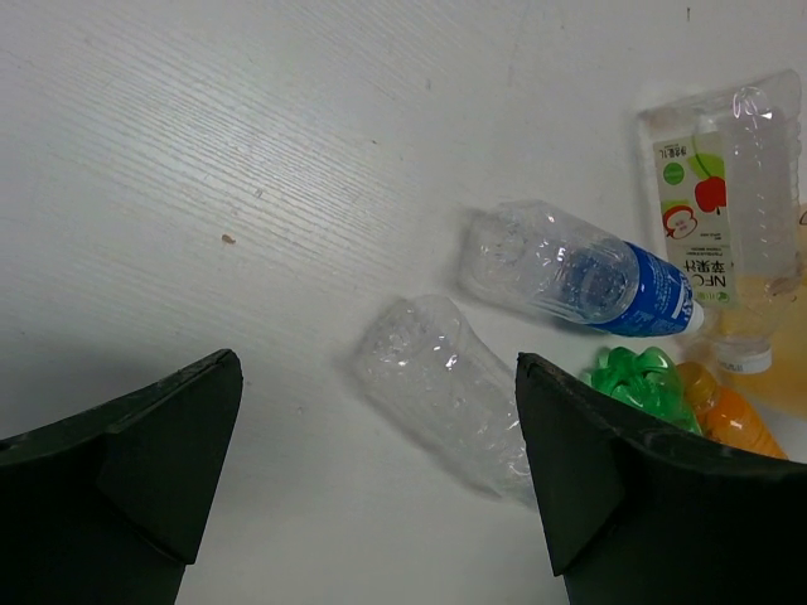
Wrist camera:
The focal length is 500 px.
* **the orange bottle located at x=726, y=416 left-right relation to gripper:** right
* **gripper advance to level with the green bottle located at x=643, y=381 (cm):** 11.4
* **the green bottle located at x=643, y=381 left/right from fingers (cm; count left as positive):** -19.5
